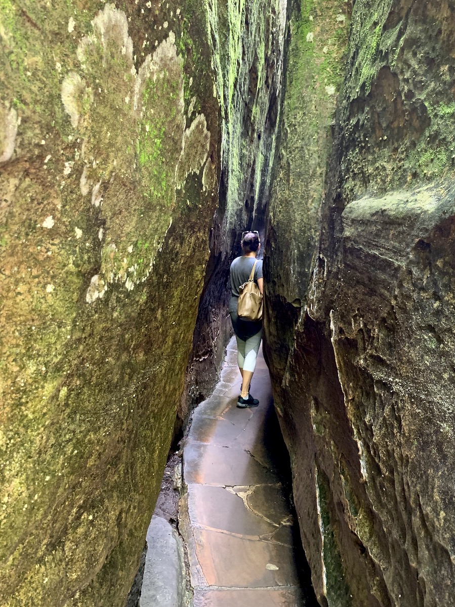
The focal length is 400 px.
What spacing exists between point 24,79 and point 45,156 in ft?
0.47

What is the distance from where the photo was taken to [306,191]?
9.66 feet

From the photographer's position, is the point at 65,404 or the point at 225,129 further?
the point at 225,129

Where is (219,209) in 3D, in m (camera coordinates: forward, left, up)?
(4.18, 0.08, 0.98)

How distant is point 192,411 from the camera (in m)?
4.32

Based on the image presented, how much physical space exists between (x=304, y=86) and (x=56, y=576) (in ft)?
10.6

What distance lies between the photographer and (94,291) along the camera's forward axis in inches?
42.9

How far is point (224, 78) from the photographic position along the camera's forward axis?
3171 mm

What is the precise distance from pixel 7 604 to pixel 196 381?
3.52 meters

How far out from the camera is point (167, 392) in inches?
70.4

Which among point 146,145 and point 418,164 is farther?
point 418,164

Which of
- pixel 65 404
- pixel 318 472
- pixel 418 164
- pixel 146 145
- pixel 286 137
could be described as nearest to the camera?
pixel 65 404

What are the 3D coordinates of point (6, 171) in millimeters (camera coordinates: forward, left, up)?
(773, 426, 255)

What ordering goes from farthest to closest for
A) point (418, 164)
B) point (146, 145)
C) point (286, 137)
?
1. point (286, 137)
2. point (418, 164)
3. point (146, 145)

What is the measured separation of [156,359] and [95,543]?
0.63 metres

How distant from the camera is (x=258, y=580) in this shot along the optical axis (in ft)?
8.11

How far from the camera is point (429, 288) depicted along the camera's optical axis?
1.30 m

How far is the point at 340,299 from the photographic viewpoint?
6.71 ft

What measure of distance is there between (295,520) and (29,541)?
2.49 metres

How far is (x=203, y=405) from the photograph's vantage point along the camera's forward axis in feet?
15.1

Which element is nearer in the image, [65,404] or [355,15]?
[65,404]

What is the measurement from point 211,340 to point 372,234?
359 cm

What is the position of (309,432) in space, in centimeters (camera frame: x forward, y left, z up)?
(261, -53, -83)
